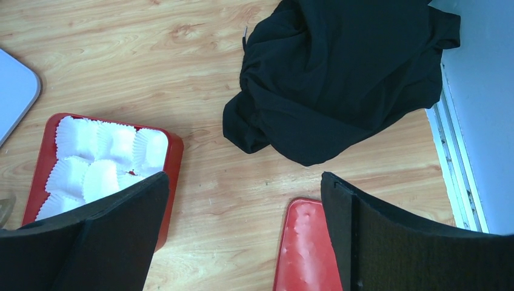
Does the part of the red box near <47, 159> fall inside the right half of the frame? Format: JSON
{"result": "no"}
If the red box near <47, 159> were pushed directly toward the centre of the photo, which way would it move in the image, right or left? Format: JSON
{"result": "right"}
